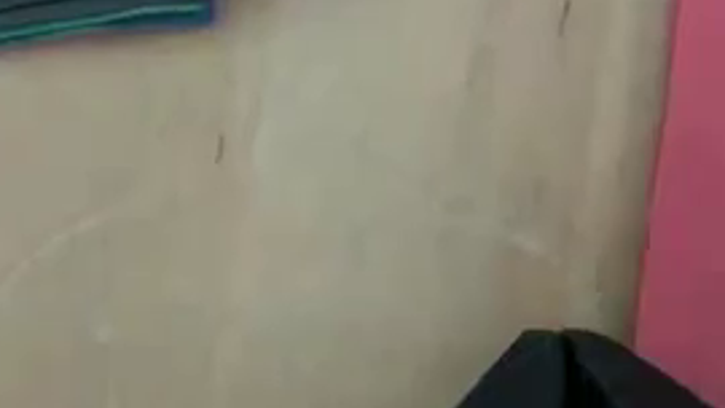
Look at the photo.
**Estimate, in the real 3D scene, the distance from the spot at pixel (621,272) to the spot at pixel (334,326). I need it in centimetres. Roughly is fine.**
Roughly 4 centimetres.

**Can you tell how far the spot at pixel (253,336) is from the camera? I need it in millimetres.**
The camera is 121 millimetres from the spot at pixel (253,336).

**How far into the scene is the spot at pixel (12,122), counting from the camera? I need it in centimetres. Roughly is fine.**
Its depth is about 13 centimetres.

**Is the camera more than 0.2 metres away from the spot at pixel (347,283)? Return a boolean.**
false

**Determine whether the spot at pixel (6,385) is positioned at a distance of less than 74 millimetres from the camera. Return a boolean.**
false

